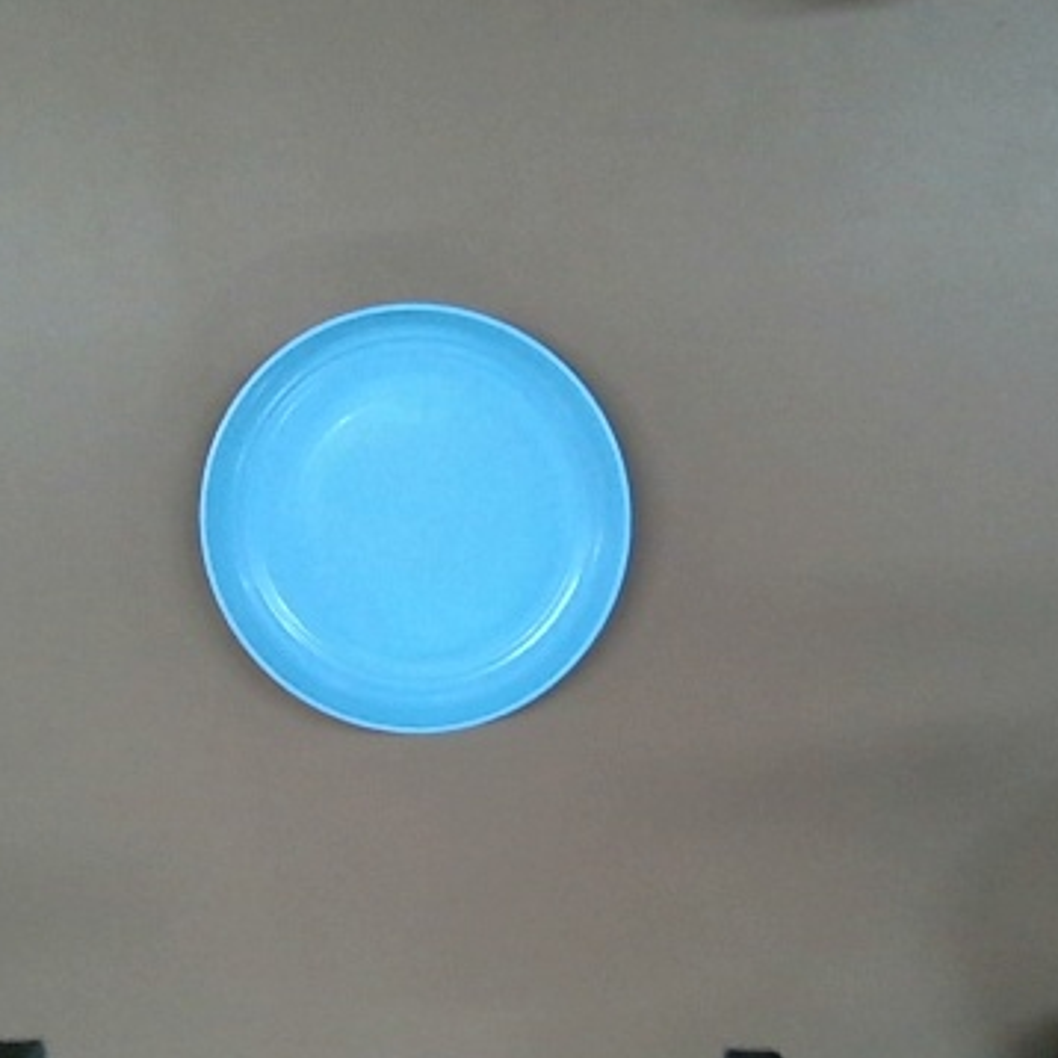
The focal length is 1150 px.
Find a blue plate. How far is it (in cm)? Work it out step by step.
Location: (415, 486)
Endpoints: (202, 518), (628, 518)
Apparent size = 628 − 202 = 426 px
True size ≈ 20.0 cm
Distance = focal length × true size / apparent size = 1150 × 20.0 / 426 = 54.0 cm
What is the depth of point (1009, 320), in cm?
53.3
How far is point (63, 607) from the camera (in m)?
0.56
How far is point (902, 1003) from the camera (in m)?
0.61
